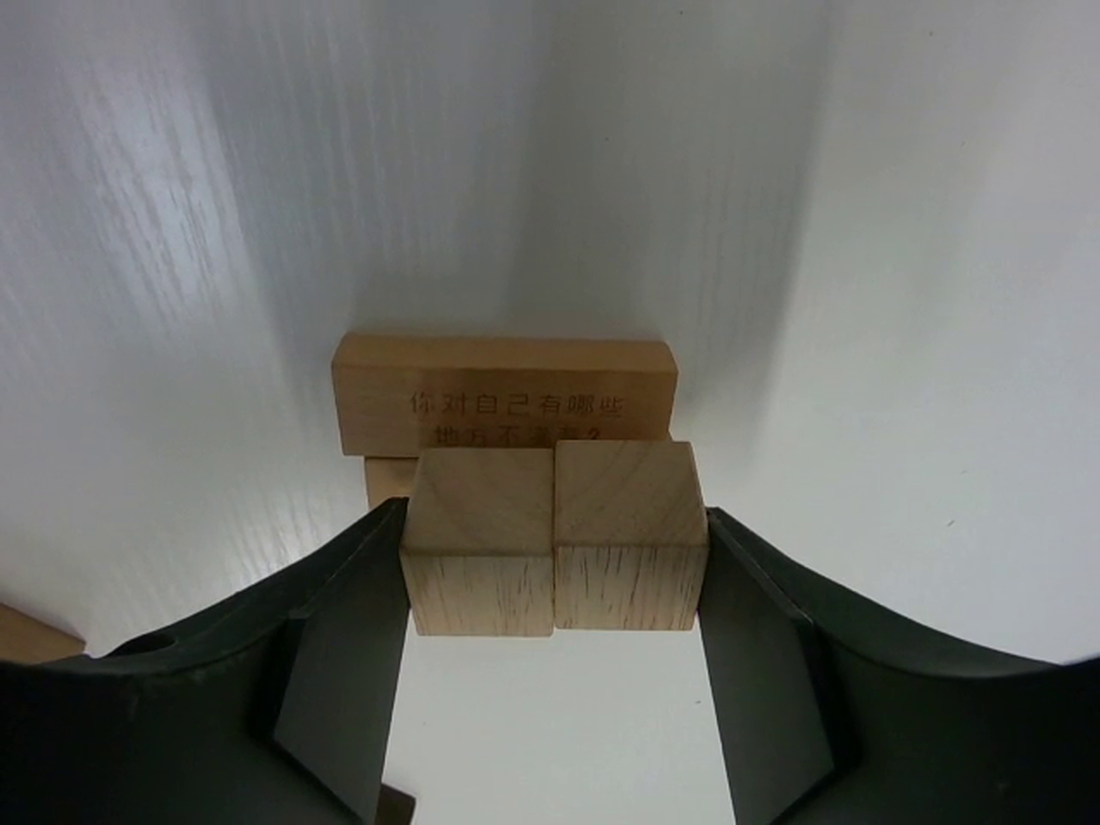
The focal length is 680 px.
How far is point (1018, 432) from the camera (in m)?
0.18
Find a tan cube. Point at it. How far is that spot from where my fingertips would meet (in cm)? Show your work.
Where the fingertips would meet: pixel (549, 519), depth ~ 14.9 cm
Tan cube: pixel (628, 499), depth ~ 13.6 cm
Forward = object depth - fingertip depth = 13.6 - 14.9 = -1.3 cm
Right of the fingertips ~ 1.6 cm
Down from the fingertips ~ -0.6 cm
Distance = sqrt(forward**2 + right**2 + down**2) = sqrt((-1.3)**2 + 1.6**2 + (-0.6)**2) = 2.1 cm
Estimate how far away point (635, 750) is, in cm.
25.9
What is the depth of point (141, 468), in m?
0.17
